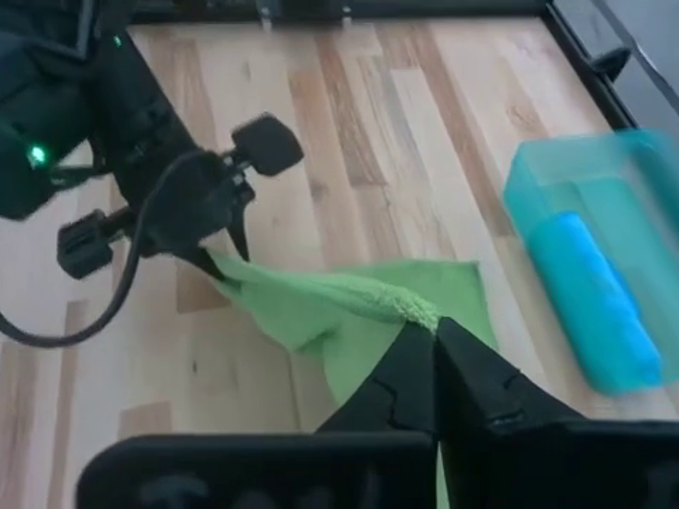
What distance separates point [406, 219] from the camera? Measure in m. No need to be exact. Roughly 0.47 m from the viewpoint.
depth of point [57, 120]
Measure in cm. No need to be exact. It's 24 cm away.
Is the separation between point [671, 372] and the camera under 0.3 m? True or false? false
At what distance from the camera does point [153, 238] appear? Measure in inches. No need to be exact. 13 in.
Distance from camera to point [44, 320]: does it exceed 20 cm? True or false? true
